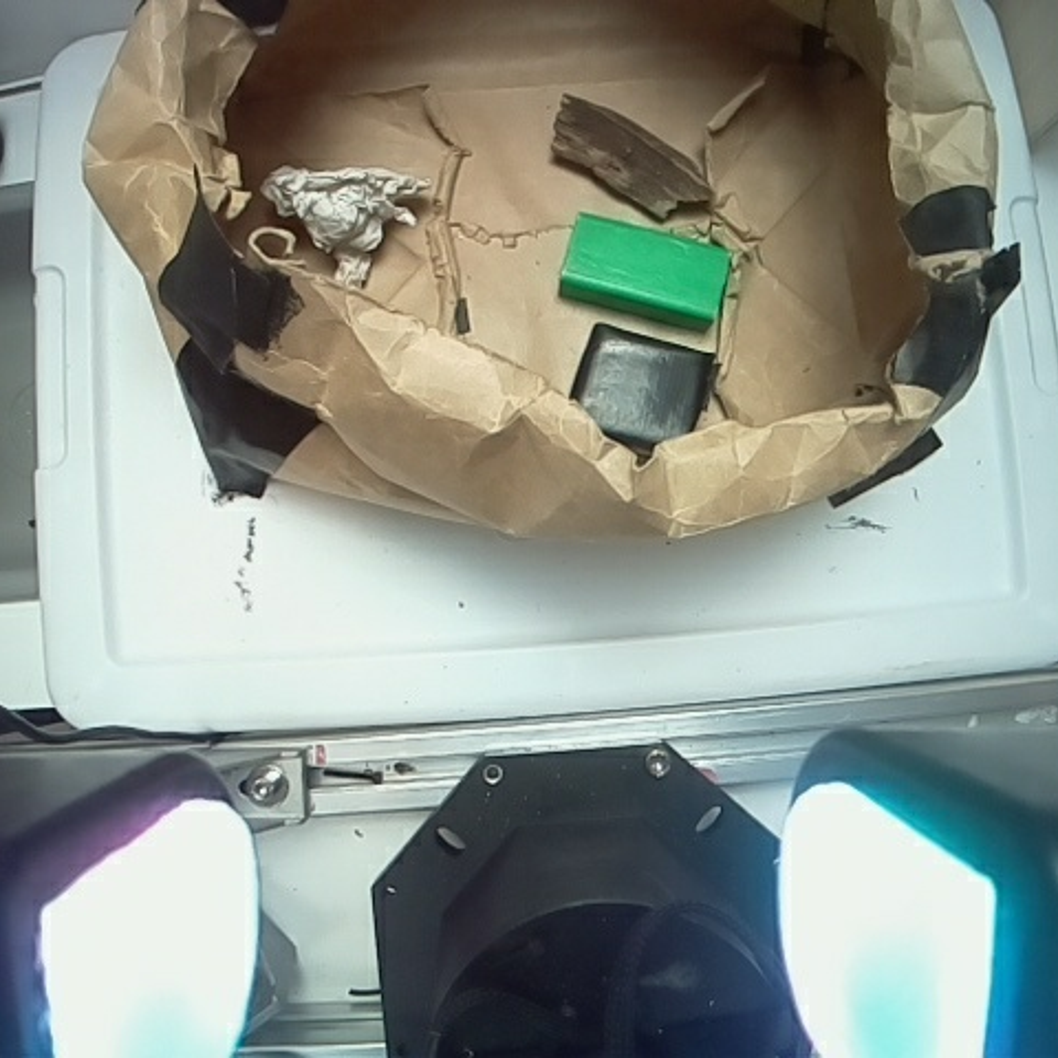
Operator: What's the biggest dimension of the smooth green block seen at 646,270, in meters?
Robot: about 0.060 m
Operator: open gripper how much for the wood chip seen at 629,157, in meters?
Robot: about 0.026 m
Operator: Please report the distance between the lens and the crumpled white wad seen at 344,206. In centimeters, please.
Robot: about 26.5 cm
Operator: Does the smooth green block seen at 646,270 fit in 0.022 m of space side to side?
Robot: no
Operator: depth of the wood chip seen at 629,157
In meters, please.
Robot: about 0.276 m
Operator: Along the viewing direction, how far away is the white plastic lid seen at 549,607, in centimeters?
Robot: about 28.5 cm
